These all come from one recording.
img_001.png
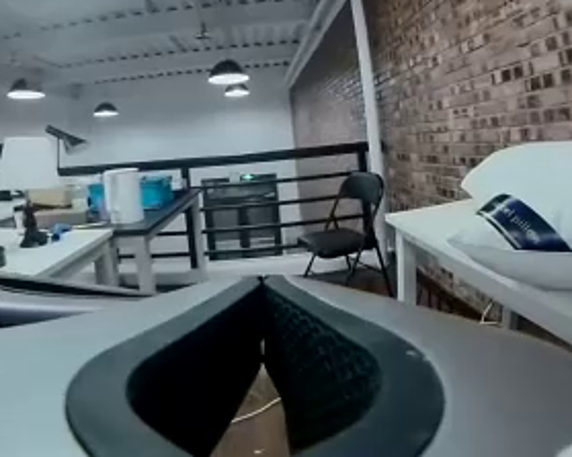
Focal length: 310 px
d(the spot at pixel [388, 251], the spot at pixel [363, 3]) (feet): 6.8
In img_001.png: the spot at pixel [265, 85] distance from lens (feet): 14.2
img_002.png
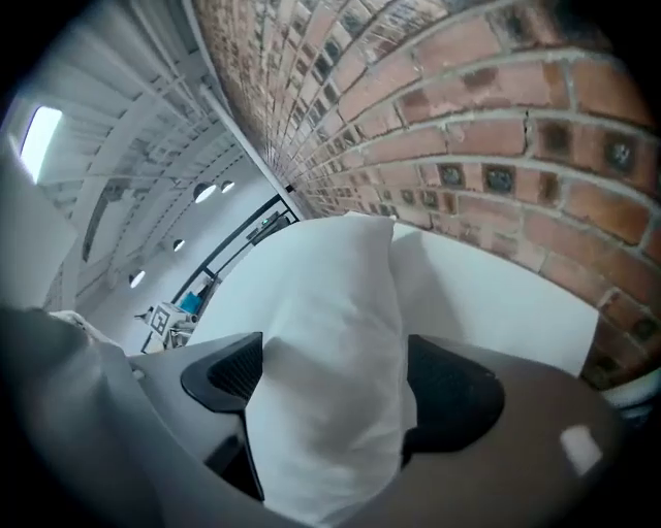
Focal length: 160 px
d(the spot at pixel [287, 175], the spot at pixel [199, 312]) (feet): 5.3
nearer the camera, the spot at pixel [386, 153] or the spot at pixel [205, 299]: spot at pixel [386, 153]
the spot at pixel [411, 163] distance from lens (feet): 0.8
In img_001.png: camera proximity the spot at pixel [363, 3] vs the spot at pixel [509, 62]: spot at pixel [509, 62]
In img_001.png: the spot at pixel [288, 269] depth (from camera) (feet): 8.3
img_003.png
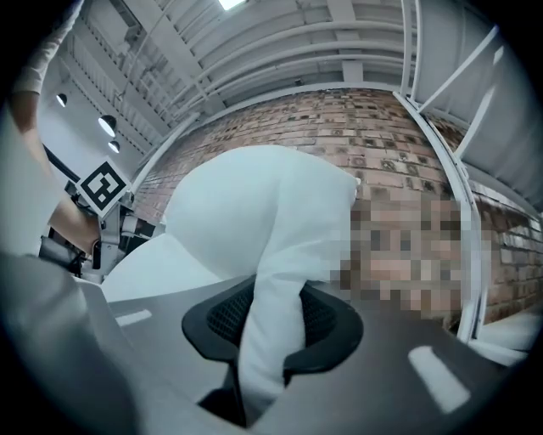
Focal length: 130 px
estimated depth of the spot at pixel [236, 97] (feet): 4.9
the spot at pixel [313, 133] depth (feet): 1.6
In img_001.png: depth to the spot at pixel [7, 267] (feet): 2.3
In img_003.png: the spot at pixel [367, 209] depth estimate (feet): 0.9
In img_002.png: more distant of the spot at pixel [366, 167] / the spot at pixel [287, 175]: spot at pixel [287, 175]
